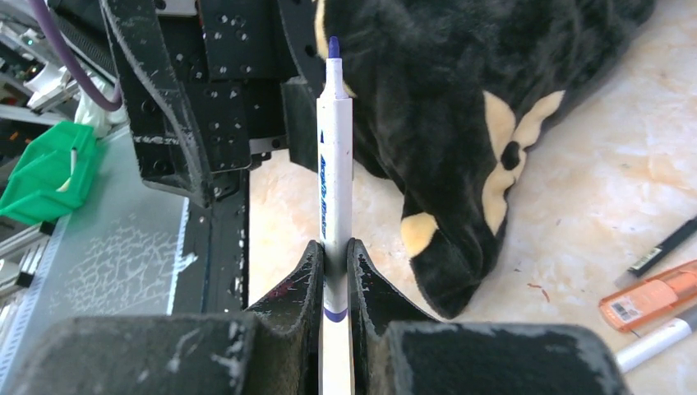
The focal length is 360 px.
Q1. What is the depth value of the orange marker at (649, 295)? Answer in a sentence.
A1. From the lens, the orange marker at (649, 295) is about 10.6 inches away.

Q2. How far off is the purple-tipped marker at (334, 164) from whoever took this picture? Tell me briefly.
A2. The purple-tipped marker at (334, 164) sits 5.0 inches from the camera.

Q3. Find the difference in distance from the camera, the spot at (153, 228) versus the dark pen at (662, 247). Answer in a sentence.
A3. In this image, the spot at (153, 228) is behind the dark pen at (662, 247) by roughly 12.8 inches.

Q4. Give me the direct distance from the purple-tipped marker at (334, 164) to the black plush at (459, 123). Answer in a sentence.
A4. Going straight from the purple-tipped marker at (334, 164) to the black plush at (459, 123) covers 7.5 inches.

